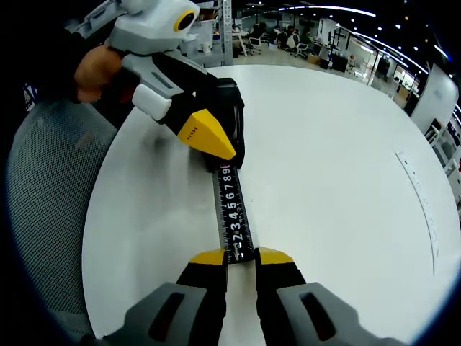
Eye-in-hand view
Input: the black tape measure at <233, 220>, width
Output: About 2.3 centimeters across.
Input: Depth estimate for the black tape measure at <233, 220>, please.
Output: 12.2 centimeters, roughly.
